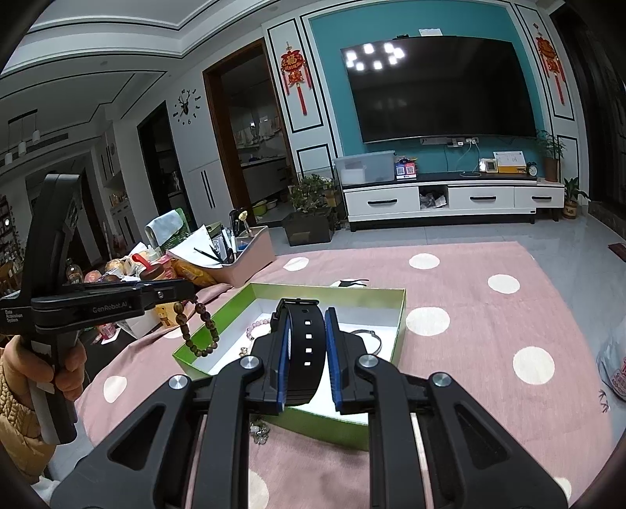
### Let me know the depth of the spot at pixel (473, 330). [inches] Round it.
11 in

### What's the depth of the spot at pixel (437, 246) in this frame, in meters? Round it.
0.53 m

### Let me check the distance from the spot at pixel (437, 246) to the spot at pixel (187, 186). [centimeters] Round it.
320 cm

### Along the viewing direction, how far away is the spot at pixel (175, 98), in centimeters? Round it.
232 cm

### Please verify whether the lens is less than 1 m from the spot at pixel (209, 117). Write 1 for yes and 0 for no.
0

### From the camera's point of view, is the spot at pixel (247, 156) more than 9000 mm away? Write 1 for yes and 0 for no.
0

